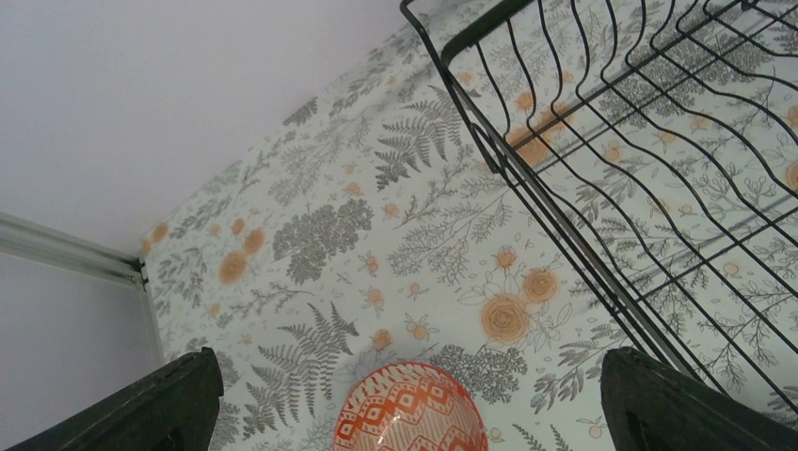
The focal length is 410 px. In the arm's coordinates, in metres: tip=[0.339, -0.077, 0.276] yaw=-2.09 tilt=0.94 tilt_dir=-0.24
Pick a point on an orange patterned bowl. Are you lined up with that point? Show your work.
Orange patterned bowl: at (408, 411)
Going straight down, the gripper lands at: (530, 405)
Error right in the image ≈ -0.097 m
Error up in the image ≈ -0.003 m
Image right, in the arm's axes = (cos(yaw), sin(yaw)) = (cos(-2.09), sin(-2.09)) = (-0.496, -0.868)
Image up, in the arm's axes = (-sin(yaw), cos(yaw)) = (0.868, -0.496)
Move = error right · image right + error up · image up = -0.097 · (-0.496, -0.868) + (-0.003) · (0.868, -0.496) = (0.046, 0.086) m
New position = tip + move = (0.339, -0.077) + (0.046, 0.086) = (0.385, 0.009) m
Distance to move = √(0.046² + 0.086²) = 0.098 m
Lined up (within 0.02 m)? 0.098 ≥ 0.02, so no
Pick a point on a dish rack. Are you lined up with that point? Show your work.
Dish rack: at (624, 98)
Going straight down, the gripper lands at: (530, 405)
Error right in the image ≈ 0.123 m
Error up in the image ≈ 0.264 m
Image right, in the arm's axes = (cos(yaw), sin(yaw)) = (cos(-2.09), sin(-2.09)) = (-0.496, -0.868)
Image up, in the arm's axes = (-sin(yaw), cos(yaw)) = (0.868, -0.496)
Move = error right · image right + error up · image up = 0.123 · (-0.496, -0.868) + 0.264 · (0.868, -0.496) = (0.168, -0.238) m
New position = tip + move = (0.339, -0.077) + (0.168, -0.238) = (0.507, -0.315) m
Distance to move = √(0.168² + (-0.238)²) = 0.291 m
Lined up (within 0.02 m)? 0.291 ≥ 0.02, so no
